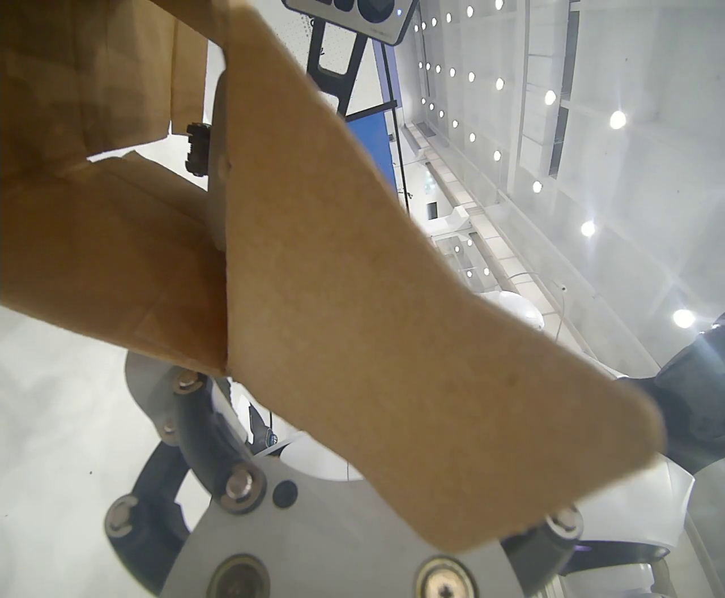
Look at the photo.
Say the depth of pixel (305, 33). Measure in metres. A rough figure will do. 2.10 metres
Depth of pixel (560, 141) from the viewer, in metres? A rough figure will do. 3.92 metres
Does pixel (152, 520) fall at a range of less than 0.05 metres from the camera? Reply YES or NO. NO
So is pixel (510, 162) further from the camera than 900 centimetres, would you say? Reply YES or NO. NO
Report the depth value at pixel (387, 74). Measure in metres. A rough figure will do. 2.28 metres
